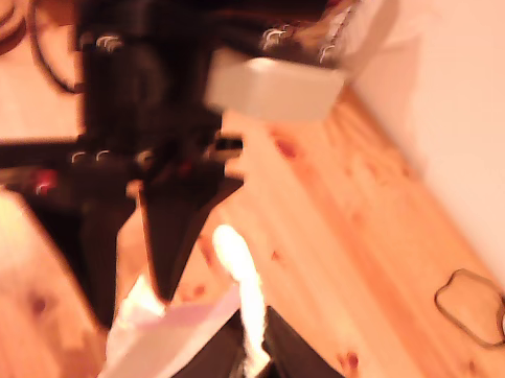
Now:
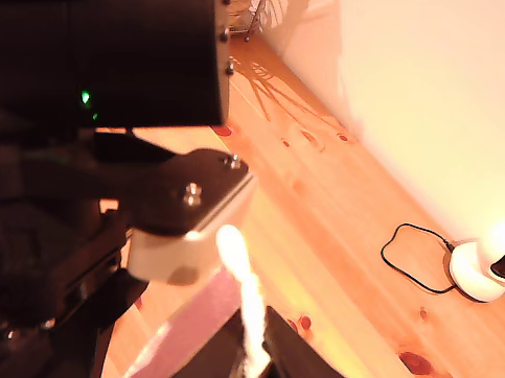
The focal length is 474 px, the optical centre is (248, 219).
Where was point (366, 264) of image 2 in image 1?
[418, 307]
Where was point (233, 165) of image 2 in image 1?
moved
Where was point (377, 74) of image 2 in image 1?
[451, 115]
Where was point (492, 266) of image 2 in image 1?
out of view
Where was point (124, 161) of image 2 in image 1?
moved
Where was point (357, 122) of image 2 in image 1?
[421, 160]
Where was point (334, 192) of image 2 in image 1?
[392, 228]
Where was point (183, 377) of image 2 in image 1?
on the gripper
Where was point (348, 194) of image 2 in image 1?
[406, 232]
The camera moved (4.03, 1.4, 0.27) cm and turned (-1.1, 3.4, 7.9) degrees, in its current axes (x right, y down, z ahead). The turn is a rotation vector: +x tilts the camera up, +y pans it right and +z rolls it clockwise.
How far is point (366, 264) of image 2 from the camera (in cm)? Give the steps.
In image 1: (418, 307)
Lens distortion: small
With the camera's turn undone = (418, 307) rotated by (1.1, -3.4, -7.9) degrees = (396, 274)
Disparity in x = 396 - 366 = 30 px
Pixels from centre = 396 - 248 = 148 px
Depth = (focal length * move right - pixels from centre * move ahead) / disparity = (474 * 4.03 - 148 * 0.27) / 30 = (1910.22 - 39.96) / 30 = 1870.26 / 30 = 62.3 cm
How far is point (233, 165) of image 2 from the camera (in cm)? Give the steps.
In image 1: it moved, so can't triangulate
Depth by eye ~ 17.7 cm
